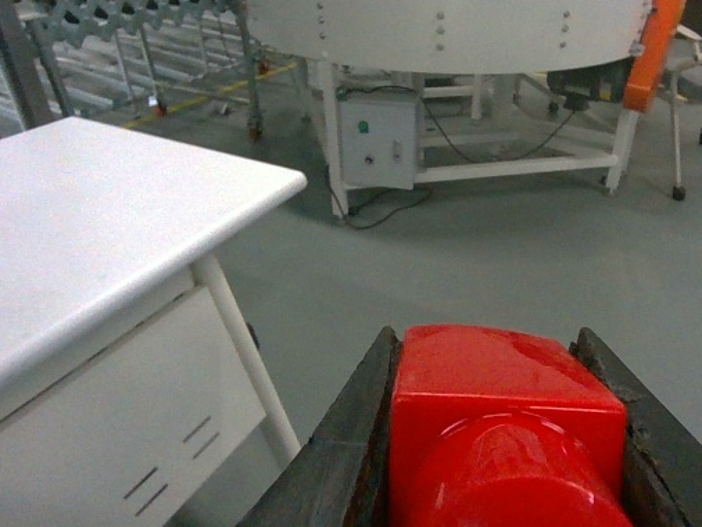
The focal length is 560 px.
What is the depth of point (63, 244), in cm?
60.1
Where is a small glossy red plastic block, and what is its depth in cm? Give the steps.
Position in the image: (509, 434)
Opposite edges: (391, 434), (623, 434)
Size in pixels = 623 - 391 = 232 px
True size: about 3.1 cm
Depth = focal length * true size / size in pixels = 560 * 3.1 / 232 = 7.5 cm
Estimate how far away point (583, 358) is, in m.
0.097
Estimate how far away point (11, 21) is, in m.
1.105
